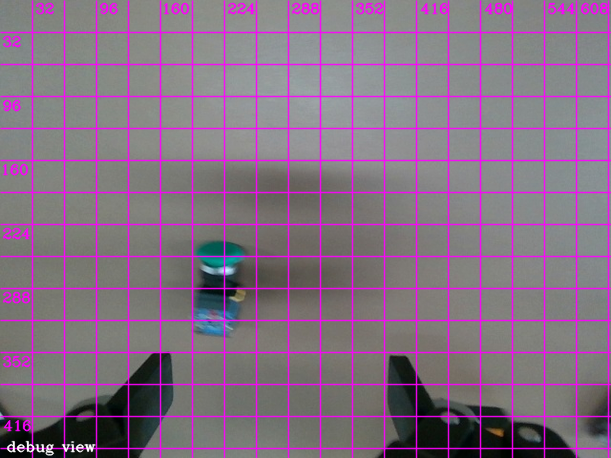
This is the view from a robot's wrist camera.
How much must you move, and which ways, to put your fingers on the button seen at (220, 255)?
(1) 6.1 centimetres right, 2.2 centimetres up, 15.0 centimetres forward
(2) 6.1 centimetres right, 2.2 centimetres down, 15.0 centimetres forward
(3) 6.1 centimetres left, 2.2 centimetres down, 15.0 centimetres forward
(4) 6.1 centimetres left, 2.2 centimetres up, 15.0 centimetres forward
4
